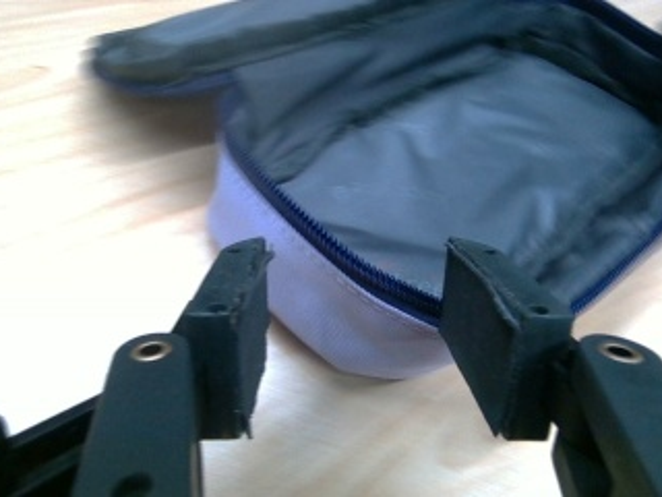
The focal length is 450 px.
Tell me how far into the scene the spot at x=301, y=191 sits, measured from the camera. Use a full sentence.
Measured from the camera, the spot at x=301, y=191 is 18 cm away.
Q: distance between the spot at x=487, y=230 and the spot at x=491, y=448? Use a full sentence.
distance from the spot at x=487, y=230 to the spot at x=491, y=448 is roughly 8 cm
distance from camera to the spot at x=222, y=433? Use a full sentence.
The camera is separated from the spot at x=222, y=433 by 7 cm.
Of the two, the spot at x=17, y=255 and the spot at x=487, y=230, which one is farther back? Use a full sentence.
Comparing how far the spot at x=17, y=255 and the spot at x=487, y=230 are from the camera, the farther is the spot at x=487, y=230.
